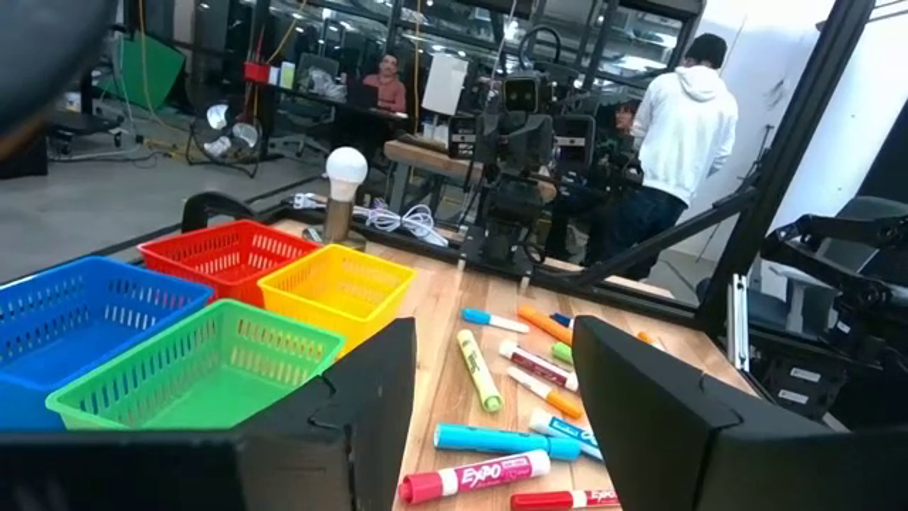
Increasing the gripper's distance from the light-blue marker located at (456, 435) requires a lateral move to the right.
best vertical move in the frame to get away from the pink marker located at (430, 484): up
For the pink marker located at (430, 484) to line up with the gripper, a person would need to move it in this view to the right.
